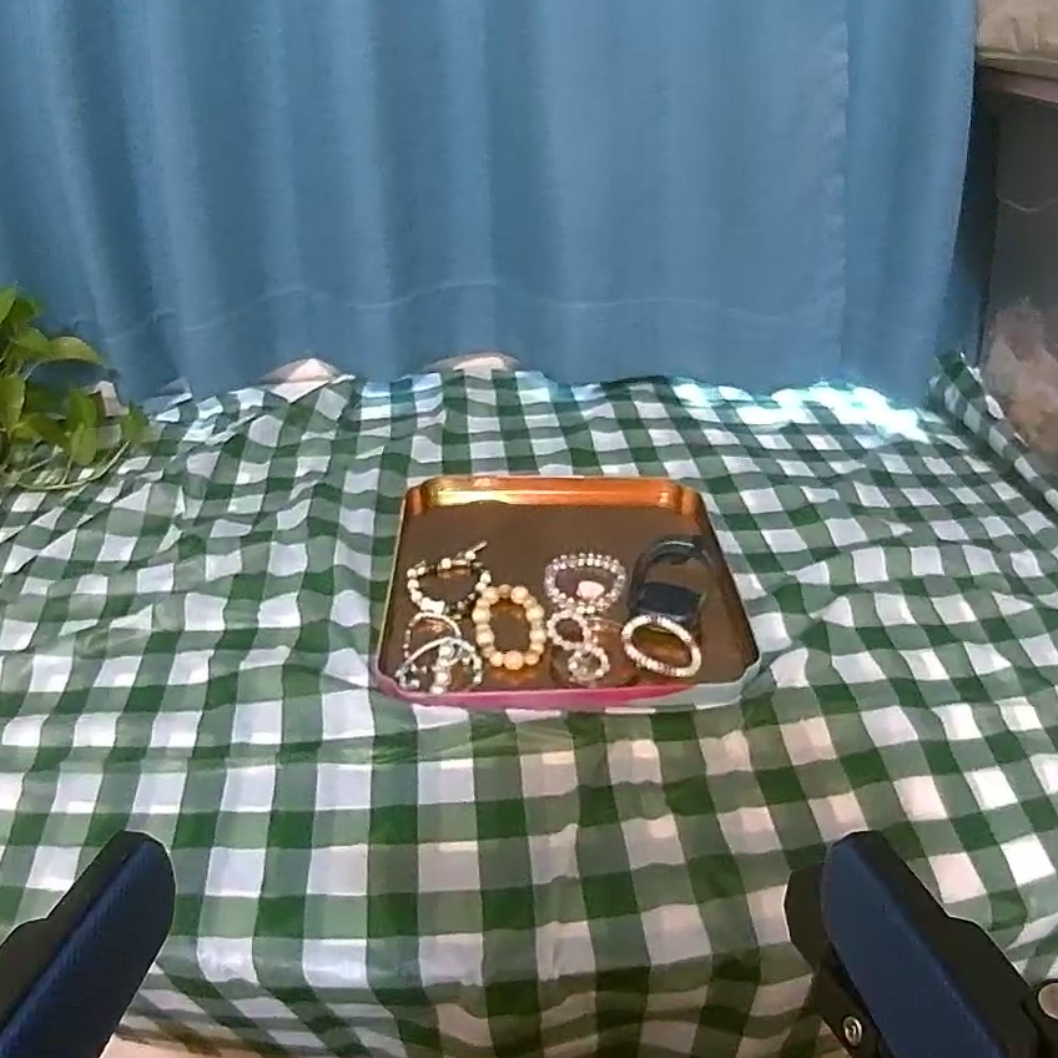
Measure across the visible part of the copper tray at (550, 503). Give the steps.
True size: about 26.0 cm
Edge pixels: (390, 588), (738, 597)
Size in the image = sqrt((738 - 390)^2 + (597 - 588)^2) = 348 px
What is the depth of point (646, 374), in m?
0.836
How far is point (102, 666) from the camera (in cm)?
51.7
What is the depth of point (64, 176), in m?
0.612
